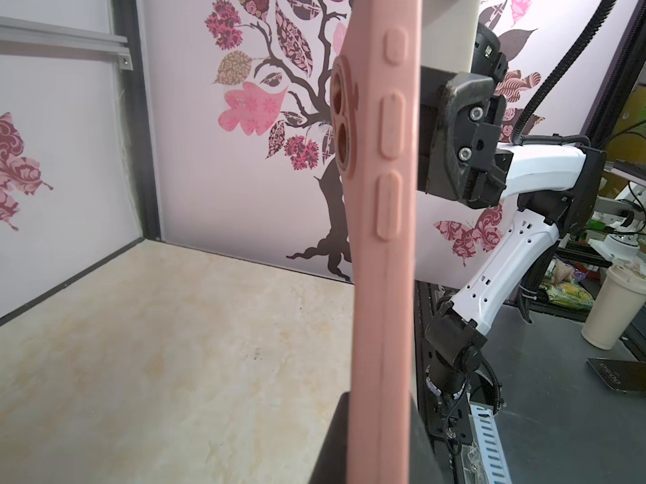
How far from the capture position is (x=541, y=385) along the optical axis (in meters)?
0.55

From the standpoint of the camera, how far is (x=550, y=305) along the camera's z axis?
773mm

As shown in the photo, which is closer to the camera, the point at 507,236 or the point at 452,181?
the point at 452,181

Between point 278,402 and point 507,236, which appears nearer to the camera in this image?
point 507,236

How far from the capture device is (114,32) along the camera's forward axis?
724mm

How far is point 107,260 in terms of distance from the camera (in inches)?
31.99

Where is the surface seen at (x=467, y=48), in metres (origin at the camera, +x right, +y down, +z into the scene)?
(0.087, -0.109, 0.172)

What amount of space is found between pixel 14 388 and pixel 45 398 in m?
0.05

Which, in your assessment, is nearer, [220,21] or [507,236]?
[507,236]

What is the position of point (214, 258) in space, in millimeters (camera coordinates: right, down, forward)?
(-265, 36, 833)

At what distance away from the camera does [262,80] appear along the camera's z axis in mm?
717

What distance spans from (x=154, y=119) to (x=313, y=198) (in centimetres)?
42.5

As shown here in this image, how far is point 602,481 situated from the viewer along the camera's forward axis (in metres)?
0.41

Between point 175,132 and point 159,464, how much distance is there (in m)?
0.66

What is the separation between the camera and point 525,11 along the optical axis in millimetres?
536

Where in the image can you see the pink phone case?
(383, 257)

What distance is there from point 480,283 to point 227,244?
689mm

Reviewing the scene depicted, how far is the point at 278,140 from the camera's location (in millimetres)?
761
